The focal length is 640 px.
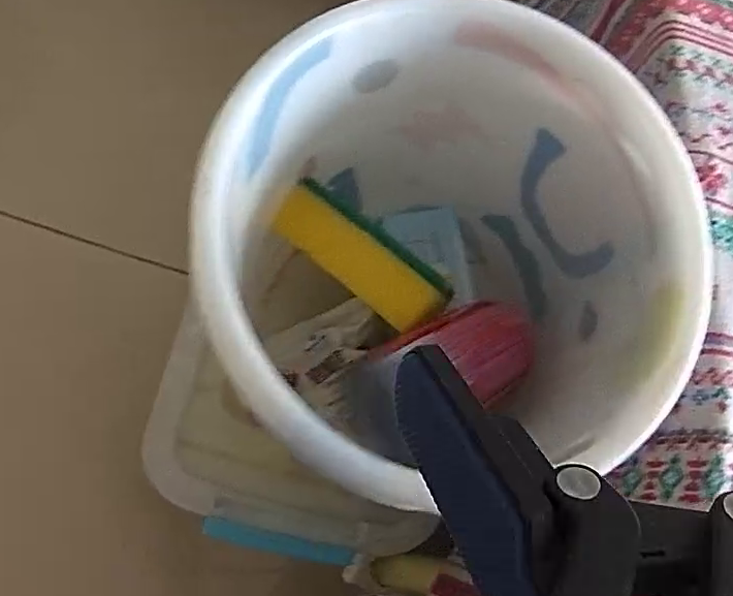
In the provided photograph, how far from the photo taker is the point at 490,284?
0.348 meters

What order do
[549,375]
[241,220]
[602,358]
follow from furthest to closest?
[549,375] > [602,358] > [241,220]

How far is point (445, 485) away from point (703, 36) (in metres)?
0.263

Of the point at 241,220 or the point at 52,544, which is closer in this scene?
the point at 241,220

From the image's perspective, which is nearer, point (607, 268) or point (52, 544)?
point (607, 268)

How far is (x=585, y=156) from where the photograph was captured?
0.257 metres

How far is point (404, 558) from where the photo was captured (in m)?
0.423

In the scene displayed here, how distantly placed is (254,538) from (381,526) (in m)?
0.070

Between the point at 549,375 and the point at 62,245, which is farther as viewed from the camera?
the point at 62,245

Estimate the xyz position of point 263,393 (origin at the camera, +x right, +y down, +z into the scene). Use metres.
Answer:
(-0.028, 0.027, 0.178)

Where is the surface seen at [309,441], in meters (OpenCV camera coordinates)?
(-0.015, 0.040, 0.176)

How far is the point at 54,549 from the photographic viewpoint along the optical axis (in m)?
0.407

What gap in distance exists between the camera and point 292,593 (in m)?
0.447

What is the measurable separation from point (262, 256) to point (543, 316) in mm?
143

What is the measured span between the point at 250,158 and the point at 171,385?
170mm

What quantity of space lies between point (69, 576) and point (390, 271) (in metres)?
0.328

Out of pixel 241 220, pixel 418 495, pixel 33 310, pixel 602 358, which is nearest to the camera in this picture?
pixel 418 495

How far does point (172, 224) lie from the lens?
49.4 centimetres

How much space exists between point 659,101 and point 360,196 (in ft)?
0.564

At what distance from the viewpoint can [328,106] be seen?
25.8 centimetres

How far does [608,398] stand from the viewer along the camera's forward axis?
222 millimetres

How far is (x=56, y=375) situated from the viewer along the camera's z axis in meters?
0.440

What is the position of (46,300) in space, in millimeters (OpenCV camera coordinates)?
(-247, 7, 451)
